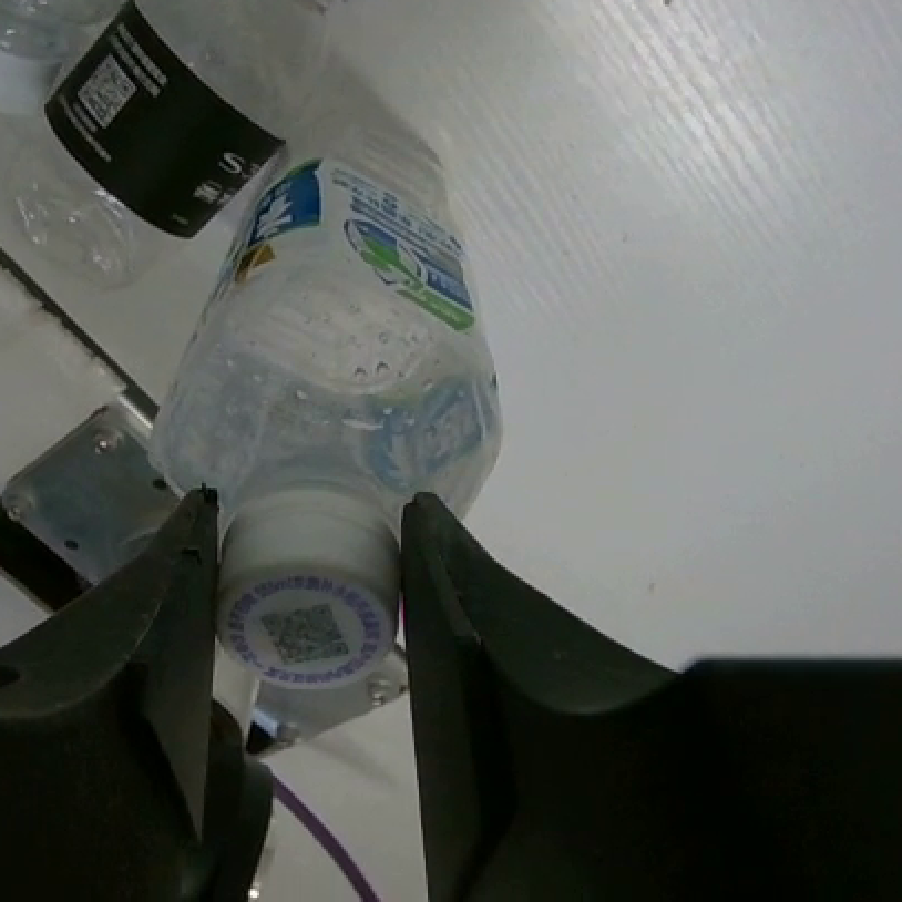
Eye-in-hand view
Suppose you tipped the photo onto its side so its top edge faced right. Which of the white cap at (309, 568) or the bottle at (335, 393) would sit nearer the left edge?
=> the white cap
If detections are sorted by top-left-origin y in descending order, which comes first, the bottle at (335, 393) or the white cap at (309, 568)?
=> the white cap
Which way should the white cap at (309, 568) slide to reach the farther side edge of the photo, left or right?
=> right
